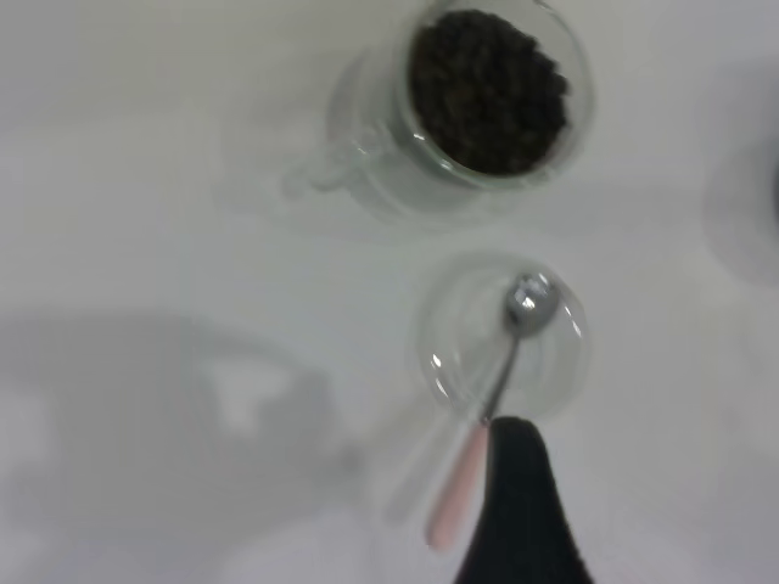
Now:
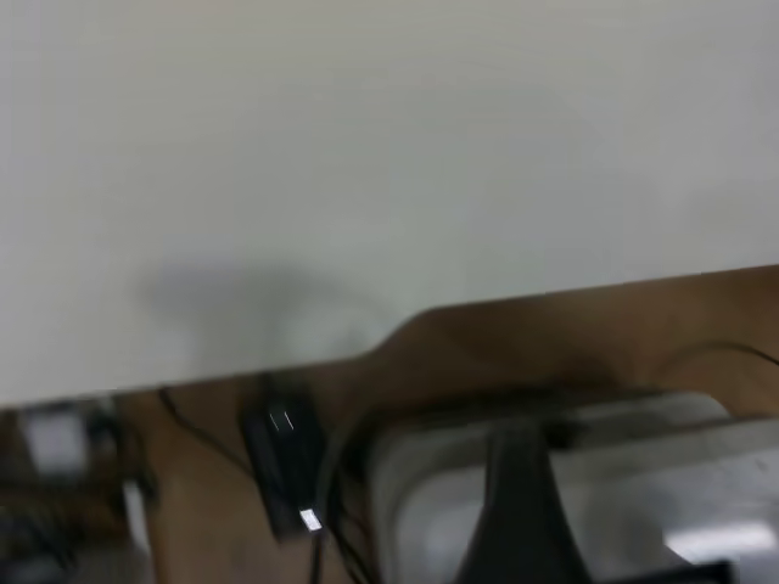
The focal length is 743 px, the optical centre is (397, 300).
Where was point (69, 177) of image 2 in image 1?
out of view
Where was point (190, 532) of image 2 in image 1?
out of view
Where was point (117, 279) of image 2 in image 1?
out of view
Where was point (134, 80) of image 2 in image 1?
out of view
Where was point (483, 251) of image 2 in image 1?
out of view
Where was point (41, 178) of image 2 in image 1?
out of view
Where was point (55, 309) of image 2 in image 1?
out of view
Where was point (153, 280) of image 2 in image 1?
out of view
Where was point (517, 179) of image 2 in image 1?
out of view
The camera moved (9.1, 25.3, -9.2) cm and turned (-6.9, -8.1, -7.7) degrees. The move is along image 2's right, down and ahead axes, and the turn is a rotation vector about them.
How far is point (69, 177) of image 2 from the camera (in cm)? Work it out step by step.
In image 1: out of view, so can't triangulate
Depth ≈ 44.2 cm
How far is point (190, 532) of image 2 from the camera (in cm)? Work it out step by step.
In image 1: out of view, so can't triangulate
Depth ≈ 76.2 cm
